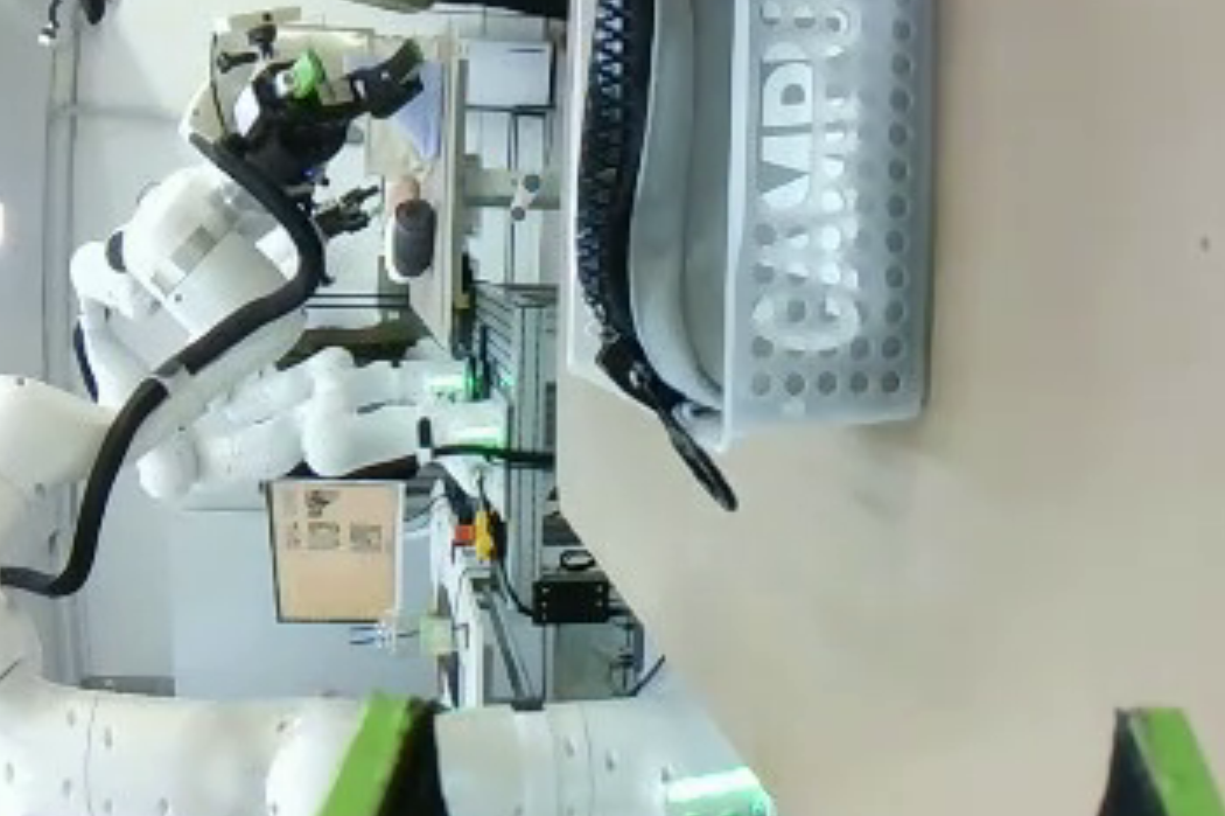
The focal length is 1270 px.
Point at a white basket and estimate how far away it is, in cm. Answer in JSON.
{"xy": [813, 260], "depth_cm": 42.7}
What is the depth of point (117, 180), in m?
4.697
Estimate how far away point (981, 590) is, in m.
0.391
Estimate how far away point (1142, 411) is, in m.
0.311
